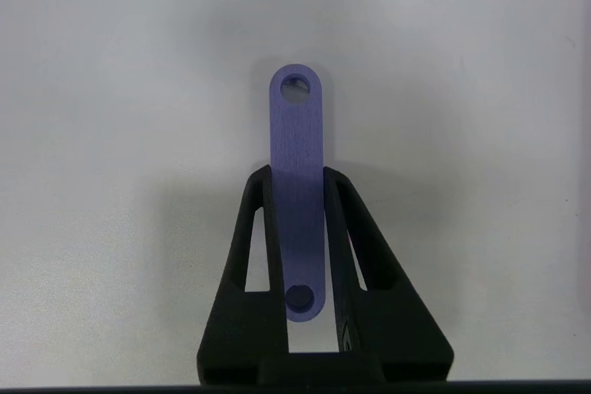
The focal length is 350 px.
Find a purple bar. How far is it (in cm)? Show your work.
Pixel: (297, 110)
Edges: (295, 64), (299, 321)
Apparent size = sqrt((299 - 295)^2 + (321 - 64)^2) = 257 px
True size: about 8.4 cm
Depth = focal length * true size / apparent size = 350 * 8.4 / 257 = 11.4 cm
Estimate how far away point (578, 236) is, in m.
0.126
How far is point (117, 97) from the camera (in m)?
0.128
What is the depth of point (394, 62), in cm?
12.6
